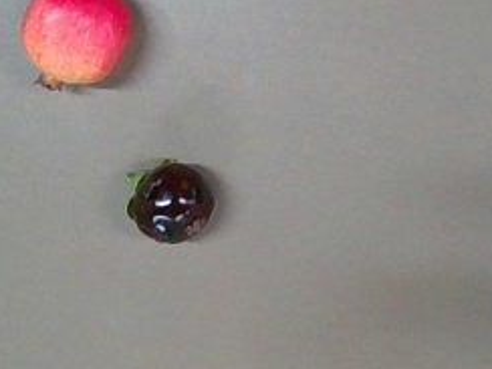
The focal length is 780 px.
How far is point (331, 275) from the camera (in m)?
0.628
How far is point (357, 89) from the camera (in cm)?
60.7
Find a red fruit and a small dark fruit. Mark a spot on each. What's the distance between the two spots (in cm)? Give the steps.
Red fruit: pixel (77, 23), depth ≈ 53.7 cm
Small dark fruit: pixel (170, 208), depth ≈ 57.2 cm
Gap across the image ≈ 14.2 cm
Depth gap = 57.2 − 53.7 = 3.5 cm
Distance = √(gap across the image² + depth gap²) = √(14.2² + 3.5²) = 14.6 cm
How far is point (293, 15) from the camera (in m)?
0.599
